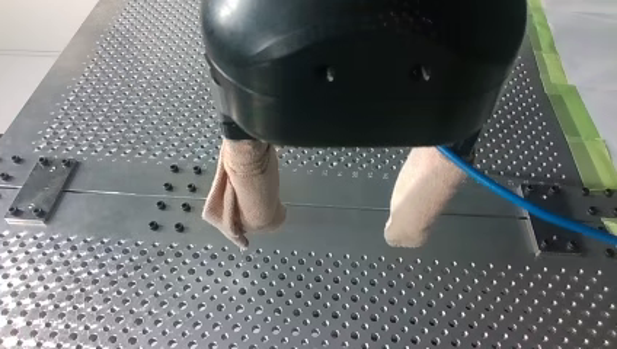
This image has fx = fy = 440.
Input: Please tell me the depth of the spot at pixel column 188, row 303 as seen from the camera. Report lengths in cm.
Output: 46.8 cm.
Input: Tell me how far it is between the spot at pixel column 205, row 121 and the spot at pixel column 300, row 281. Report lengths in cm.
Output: 29.3 cm.
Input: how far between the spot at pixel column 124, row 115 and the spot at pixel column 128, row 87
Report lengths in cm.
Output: 6.5 cm.
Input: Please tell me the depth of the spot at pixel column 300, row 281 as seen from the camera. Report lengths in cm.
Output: 48.5 cm.
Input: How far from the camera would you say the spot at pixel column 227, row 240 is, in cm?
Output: 51.6 cm.
